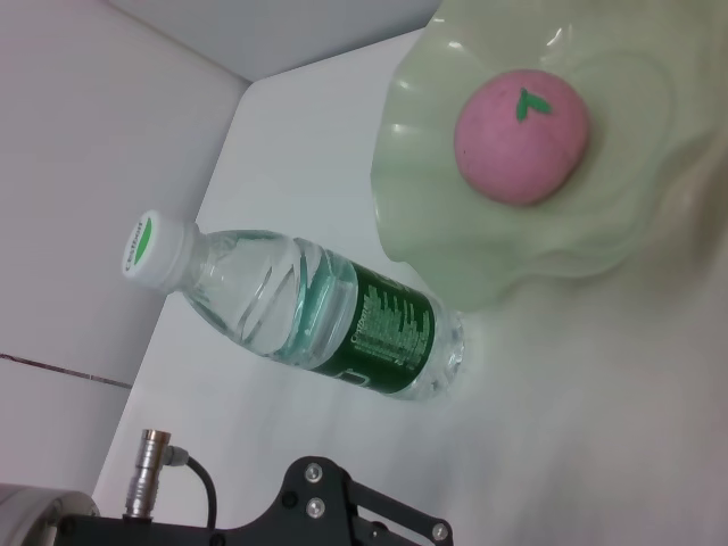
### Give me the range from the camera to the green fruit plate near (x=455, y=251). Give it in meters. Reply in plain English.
About 0.354 m from the camera.

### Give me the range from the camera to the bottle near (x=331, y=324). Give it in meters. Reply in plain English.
About 0.319 m from the camera.

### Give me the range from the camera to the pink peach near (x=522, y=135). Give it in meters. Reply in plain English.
About 0.326 m from the camera.

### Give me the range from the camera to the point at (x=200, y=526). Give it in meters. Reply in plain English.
About 0.518 m from the camera.

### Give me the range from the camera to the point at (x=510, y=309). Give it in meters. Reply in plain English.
About 0.361 m from the camera.

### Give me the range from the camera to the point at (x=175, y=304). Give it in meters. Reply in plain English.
About 0.692 m from the camera.

